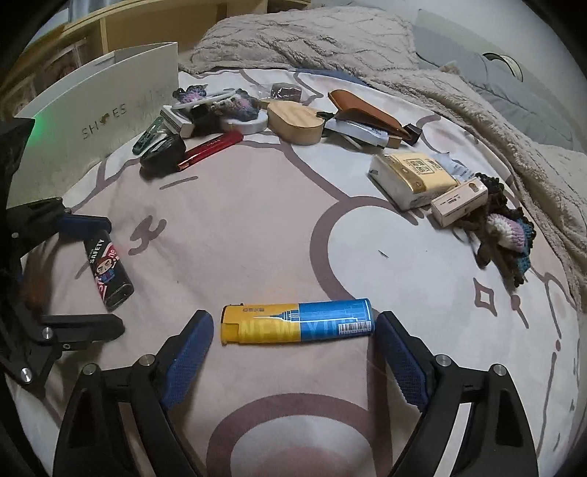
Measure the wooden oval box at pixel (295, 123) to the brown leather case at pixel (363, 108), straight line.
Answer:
0.077m
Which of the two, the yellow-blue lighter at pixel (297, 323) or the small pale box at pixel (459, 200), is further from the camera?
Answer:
the small pale box
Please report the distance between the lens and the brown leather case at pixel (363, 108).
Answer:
0.201m
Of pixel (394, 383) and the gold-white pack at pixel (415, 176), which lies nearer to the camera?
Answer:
pixel (394, 383)
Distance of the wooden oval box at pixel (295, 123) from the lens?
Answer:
0.207m
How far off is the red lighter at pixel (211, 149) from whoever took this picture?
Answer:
0.201m
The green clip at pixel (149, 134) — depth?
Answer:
0.196m
